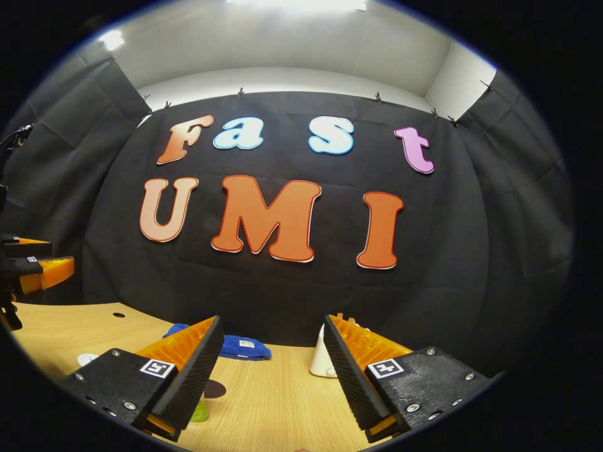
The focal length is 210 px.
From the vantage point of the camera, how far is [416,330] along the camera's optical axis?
1.913ft

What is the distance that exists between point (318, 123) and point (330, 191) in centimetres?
39.0

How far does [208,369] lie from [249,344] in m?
0.584

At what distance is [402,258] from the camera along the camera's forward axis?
0.637 metres

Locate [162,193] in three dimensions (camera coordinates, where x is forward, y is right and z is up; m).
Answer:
(0.708, -0.594, 0.170)

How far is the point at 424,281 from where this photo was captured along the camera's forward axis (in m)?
0.620

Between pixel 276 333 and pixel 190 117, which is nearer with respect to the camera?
pixel 276 333

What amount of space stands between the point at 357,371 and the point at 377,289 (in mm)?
623

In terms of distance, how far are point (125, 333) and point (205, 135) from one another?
1009 millimetres

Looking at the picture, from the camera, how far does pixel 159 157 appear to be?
775mm

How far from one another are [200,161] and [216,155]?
0.260 feet

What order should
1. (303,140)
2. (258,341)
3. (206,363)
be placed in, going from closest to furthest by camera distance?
(206,363)
(258,341)
(303,140)

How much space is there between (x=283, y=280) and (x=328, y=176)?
442 mm

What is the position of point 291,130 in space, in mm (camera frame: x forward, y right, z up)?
(773, -28, 465)

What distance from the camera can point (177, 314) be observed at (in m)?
0.596

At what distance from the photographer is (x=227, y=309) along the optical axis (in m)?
0.611

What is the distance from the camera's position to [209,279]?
624mm

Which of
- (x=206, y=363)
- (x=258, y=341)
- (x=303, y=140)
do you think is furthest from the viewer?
(x=303, y=140)

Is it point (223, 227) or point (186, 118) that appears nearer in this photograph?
point (223, 227)

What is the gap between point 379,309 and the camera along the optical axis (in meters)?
0.607

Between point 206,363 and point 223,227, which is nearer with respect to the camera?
point 206,363

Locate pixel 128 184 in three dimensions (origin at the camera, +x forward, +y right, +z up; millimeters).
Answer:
(726, -872, 254)

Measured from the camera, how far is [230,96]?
2.911ft
